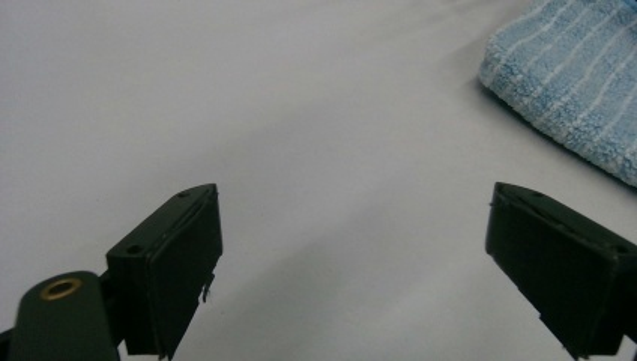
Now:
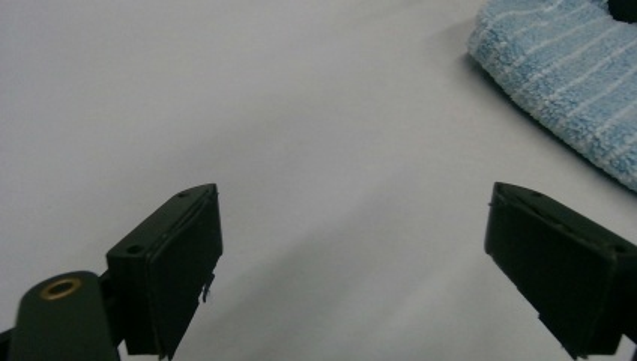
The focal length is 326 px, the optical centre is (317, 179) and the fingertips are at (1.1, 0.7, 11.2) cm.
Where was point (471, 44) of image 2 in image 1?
[484, 77]
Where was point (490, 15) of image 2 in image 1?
[501, 50]
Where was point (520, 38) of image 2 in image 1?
[534, 68]
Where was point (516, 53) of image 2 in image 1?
[533, 84]
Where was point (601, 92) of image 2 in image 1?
[619, 111]
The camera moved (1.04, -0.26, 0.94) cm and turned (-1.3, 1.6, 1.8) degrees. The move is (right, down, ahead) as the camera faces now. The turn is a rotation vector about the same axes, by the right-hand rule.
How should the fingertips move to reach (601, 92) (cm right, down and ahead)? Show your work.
Match in image 1: (619, 111)
Lens distortion: small
Corrected for the turn = (619, 111) rotated by (1.3, -1.6, -1.8) degrees = (602, 96)
Shift in y = 96 - 92 = 4 px, too small to triangulate
Depth ≈ 17.9 cm
Right of the camera ≈ 15.8 cm
Down from the camera ≈ -4.8 cm
Offset = (right, down, depth) - fingertips = (15.8, -4.8, 17.9) - (1.1, 0.7, 11.2) = (14.7, -5.5, 6.7) cm
Between the fingers? no
